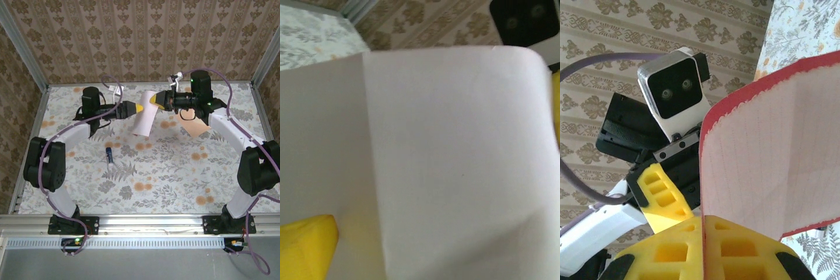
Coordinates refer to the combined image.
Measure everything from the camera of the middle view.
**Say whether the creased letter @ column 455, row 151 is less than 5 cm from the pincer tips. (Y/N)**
Y

